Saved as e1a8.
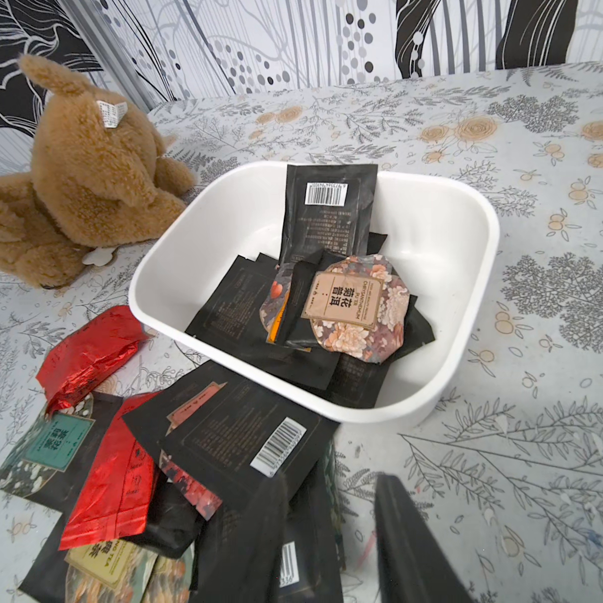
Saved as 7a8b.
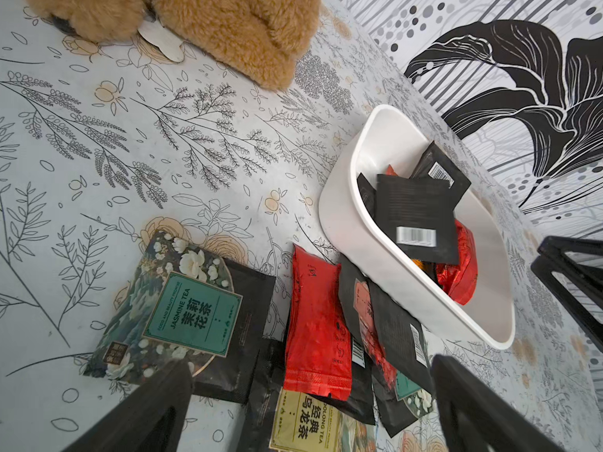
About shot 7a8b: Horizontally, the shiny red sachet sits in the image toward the right.
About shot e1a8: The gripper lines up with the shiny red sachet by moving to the left.
